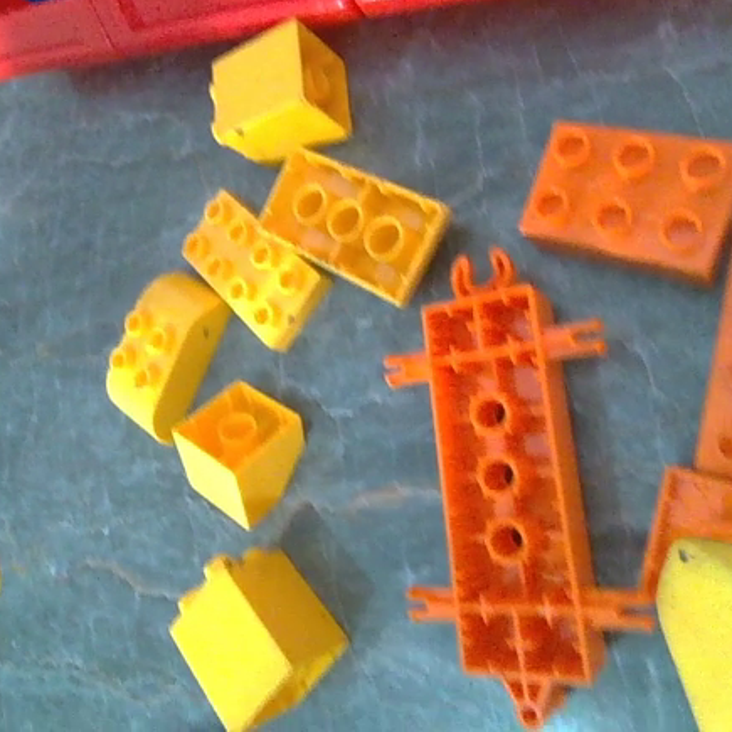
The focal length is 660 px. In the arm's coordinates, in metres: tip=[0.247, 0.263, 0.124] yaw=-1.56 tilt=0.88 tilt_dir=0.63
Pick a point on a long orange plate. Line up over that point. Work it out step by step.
Long orange plate: at (505, 488)
Spot straight below the gripper: (531, 528)
Error right in the picture ~ -0.007 m
Error up in the picture ~ 0.010 m
Picture right, in the arm's axes = (cos(yaw), sin(yaw)) = (cos(-1.56), sin(-1.56)) = (0.011, -1.000)
Picture up, in the arm's axes = (-sin(yaw), cos(yaw)) = (1.000, 0.011)
Move = error right * picture right + error up * picture up = -0.007 * (0.011, -1.000) + 0.010 * (1.000, 0.011) = (0.010, 0.007) m
Goal = tip + move = (0.247, 0.263) + (0.010, 0.007) = (0.257, 0.270) m
Distance to move = sqrt(0.010**2 + 0.007**2) = 0.012 m
Lined up before the move (within 0.02 m)? 0.012 < 0.02, so yes
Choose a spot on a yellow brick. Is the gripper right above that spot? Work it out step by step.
Yellow brick: at (258, 633)
Spot straight below the gripper: (531, 528)
Error right in the picture ~ -0.077 m
Error up in the picture ~ -0.031 m
Picture right, in the arm's axes = (cos(yaw), sin(yaw)) = (cos(-1.56), sin(-1.56)) = (0.011, -1.000)
Picture up, in the arm's axes = (-sin(yaw), cos(yaw)) = (1.000, 0.011)
Move = error right * picture right + error up * picture up = -0.077 * (0.011, -1.000) + (-0.031) * (1.000, 0.011) = (-0.032, 0.077) m
Goal = tip + move = (0.247, 0.263) + (-0.032, 0.077) = (0.215, 0.340) m
Distance to move = sqrt((-0.032)**2 + 0.077**2) = 0.083 m
Lined up (within 0.02 m)? 0.083 >= 0.02, so no
